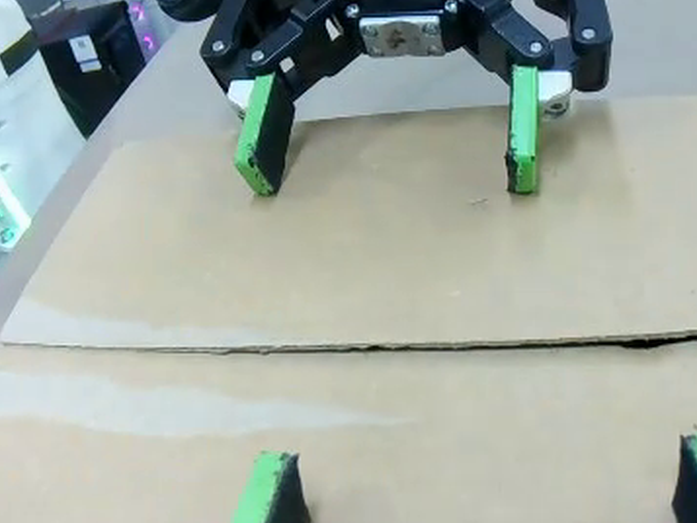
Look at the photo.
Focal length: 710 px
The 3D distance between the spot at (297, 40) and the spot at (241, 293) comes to 4.1 inches.
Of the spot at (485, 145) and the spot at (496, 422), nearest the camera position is the spot at (496, 422).
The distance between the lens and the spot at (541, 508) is 5.2 inches.
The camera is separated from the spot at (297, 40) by 10.0 inches.
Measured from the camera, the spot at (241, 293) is 8.1 inches away.
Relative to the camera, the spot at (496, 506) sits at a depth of 5.3 inches.
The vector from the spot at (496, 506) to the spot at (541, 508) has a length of 0.4 inches.
